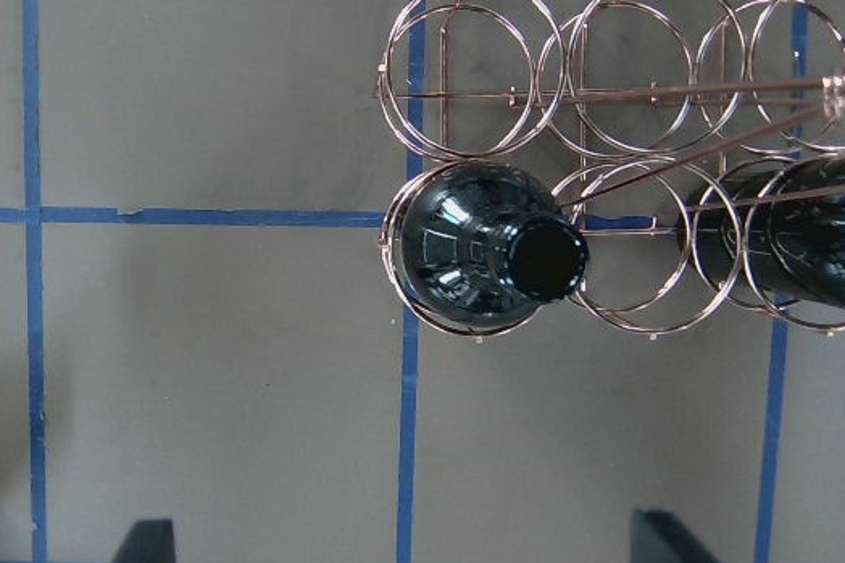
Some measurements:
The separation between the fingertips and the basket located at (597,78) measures 38.3 centimetres.
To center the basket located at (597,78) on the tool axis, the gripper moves 14.8 centimetres to the right and 14.1 centimetres up.
